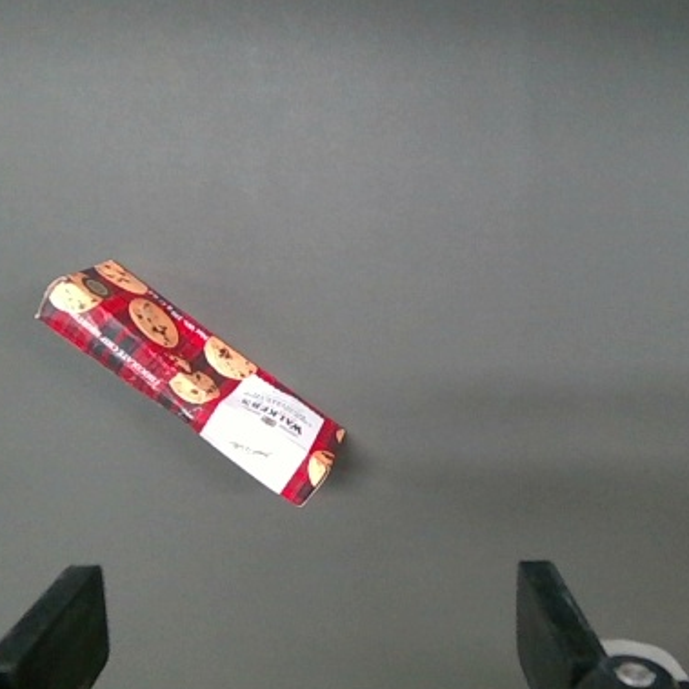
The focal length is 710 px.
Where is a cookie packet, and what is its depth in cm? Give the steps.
Pixel: (100, 308)
Opposite edges: (60, 277), (328, 474)
Size in the image = sqrt((328 - 60)**2 + (474 - 277)**2) = 333 px
Real size ~ 23.6 cm
Distance = focal length * real size / size in the image = 710 * 23.6 / 333 = 50.3 cm
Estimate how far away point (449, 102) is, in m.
0.516
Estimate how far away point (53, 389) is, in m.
0.555
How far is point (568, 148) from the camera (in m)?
0.521
